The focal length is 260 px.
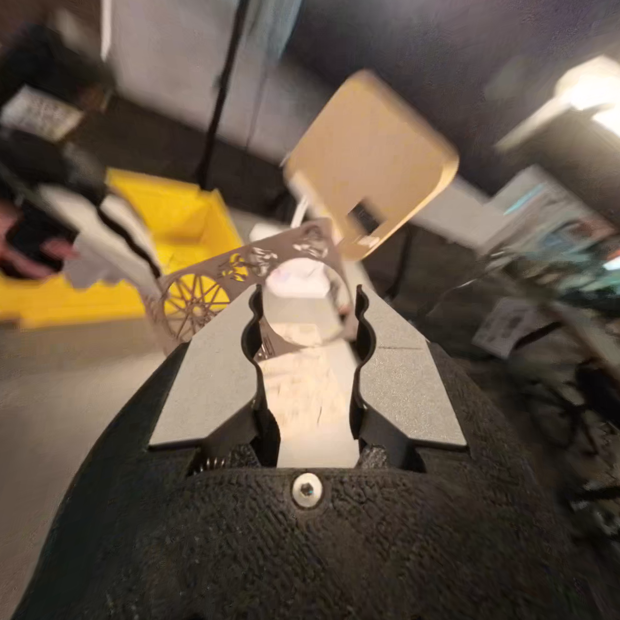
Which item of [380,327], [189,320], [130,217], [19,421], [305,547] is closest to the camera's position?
[305,547]

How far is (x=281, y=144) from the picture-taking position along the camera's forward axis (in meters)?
2.633

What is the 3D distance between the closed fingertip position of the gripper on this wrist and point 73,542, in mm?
127

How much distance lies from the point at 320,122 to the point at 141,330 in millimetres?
554

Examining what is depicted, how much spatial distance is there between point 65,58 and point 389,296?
2206 mm

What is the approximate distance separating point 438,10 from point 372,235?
1244 millimetres

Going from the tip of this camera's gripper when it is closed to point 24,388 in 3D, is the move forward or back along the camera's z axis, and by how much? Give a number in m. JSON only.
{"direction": "forward", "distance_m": 0.139}

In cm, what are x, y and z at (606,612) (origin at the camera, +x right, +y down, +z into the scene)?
(148.3, 151.0, 129.9)

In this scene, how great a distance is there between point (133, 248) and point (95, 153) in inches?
77.79

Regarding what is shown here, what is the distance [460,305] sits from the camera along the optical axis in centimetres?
286.9

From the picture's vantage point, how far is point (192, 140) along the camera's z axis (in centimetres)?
216.8

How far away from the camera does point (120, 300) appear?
360mm

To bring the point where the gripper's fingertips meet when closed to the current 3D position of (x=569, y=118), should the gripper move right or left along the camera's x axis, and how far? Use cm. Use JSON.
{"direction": "right", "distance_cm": 30.1}

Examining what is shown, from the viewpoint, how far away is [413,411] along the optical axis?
6.9 centimetres

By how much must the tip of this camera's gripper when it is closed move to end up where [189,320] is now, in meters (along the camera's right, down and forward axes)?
(-0.095, 0.022, 0.053)

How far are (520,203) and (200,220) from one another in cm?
531.6

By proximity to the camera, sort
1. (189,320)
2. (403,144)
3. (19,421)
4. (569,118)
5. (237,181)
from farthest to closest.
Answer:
(237,181), (403,144), (569,118), (19,421), (189,320)

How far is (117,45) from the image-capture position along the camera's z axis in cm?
185.0

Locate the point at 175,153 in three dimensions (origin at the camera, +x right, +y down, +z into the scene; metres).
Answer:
(-1.008, -1.177, 1.953)

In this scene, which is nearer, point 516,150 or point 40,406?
point 40,406

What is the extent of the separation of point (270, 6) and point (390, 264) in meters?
2.191

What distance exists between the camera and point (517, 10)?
42.28 inches

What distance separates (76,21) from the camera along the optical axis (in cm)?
152.1

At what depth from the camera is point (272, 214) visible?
2118mm

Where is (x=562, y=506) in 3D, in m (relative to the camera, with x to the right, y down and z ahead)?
(1.594, 1.245, 1.645)

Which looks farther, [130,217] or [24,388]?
[24,388]

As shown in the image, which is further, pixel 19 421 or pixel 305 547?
pixel 19 421
